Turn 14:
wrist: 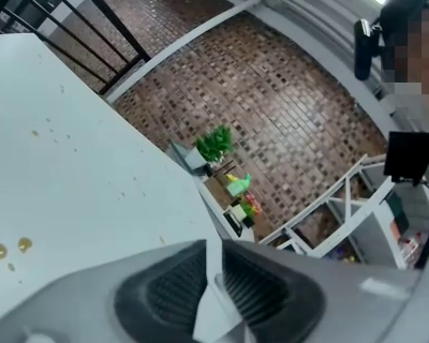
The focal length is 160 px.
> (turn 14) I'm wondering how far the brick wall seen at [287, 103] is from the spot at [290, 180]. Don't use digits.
Seventy-two centimetres
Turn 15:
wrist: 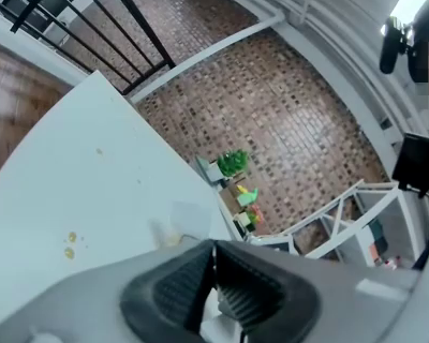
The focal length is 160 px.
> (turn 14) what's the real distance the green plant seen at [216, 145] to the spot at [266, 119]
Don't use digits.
Eighty-four centimetres
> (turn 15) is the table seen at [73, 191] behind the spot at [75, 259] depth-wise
Yep
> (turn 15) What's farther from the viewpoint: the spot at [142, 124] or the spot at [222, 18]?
The spot at [222, 18]
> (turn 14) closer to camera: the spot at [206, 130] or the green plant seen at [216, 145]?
The green plant seen at [216, 145]
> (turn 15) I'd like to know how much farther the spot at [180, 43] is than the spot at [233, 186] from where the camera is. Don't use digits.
Sixty-nine centimetres
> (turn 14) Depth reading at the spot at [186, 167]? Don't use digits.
Eighty-two centimetres
